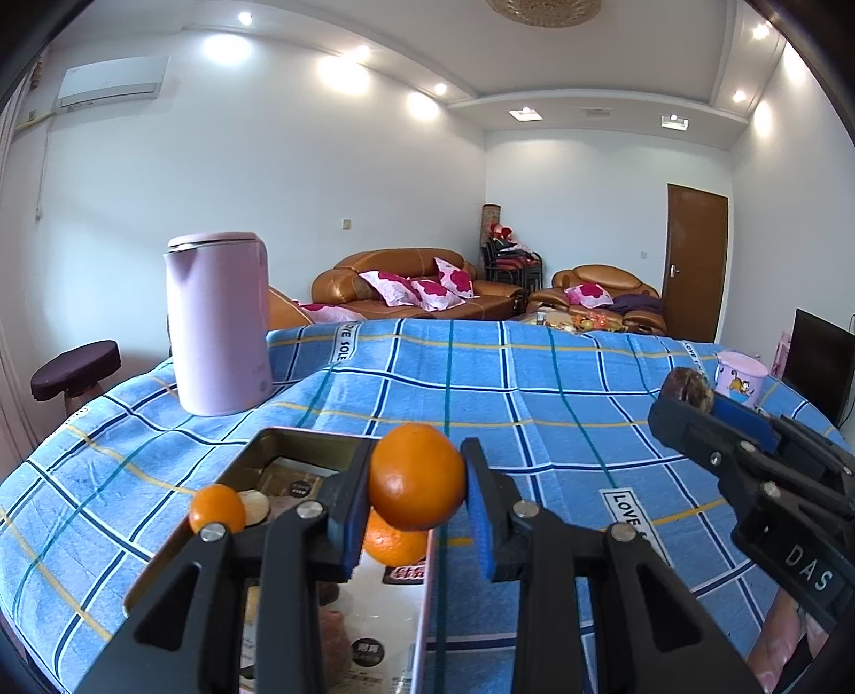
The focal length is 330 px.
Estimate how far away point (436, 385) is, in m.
0.419
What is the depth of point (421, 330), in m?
0.484
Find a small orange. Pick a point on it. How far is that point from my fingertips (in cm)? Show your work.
Where the fingertips would meet: pixel (417, 450), depth ≈ 13.1 cm
Small orange: pixel (417, 475), depth ≈ 9.4 cm
Ahead = object depth - fingertip depth = 9.4 - 13.1 = -3.7 cm
Right of the fingertips ≈ 0.0 cm
Down from the fingertips ≈ -0.2 cm
Straight-line distance = sqrt(ahead^2 + right^2 + down^2) = sqrt((-3.7)^2 + 0.0^2 + (-0.2)^2) = 3.7 cm
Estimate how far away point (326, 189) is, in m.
2.344
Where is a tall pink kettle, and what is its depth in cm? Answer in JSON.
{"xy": [215, 273], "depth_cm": 29.4}
